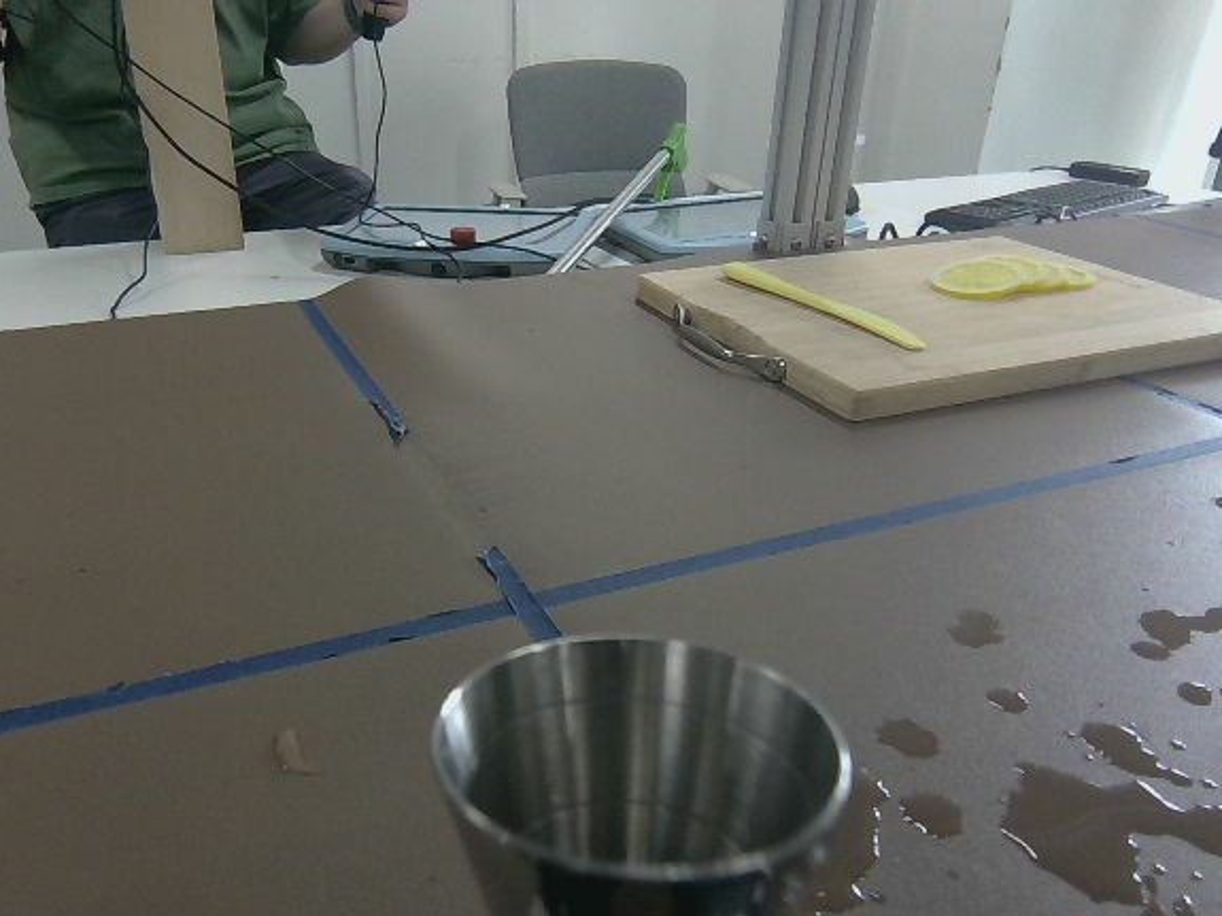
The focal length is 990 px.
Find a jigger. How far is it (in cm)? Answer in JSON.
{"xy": [649, 787], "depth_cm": 16.7}
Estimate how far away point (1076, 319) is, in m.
0.59
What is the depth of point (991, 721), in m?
0.30
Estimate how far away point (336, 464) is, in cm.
44.9
